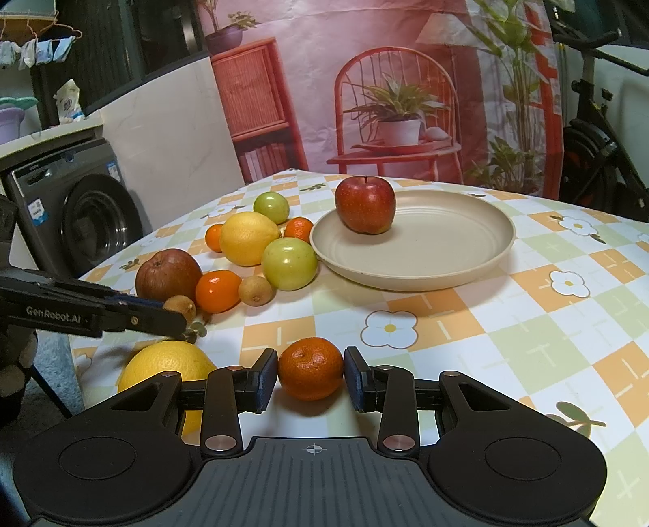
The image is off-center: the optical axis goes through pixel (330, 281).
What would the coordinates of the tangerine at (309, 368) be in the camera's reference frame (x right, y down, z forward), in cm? 0.0, 3.9, 13.6
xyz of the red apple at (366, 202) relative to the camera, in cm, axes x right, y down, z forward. 5.4, -7.8, 28.2
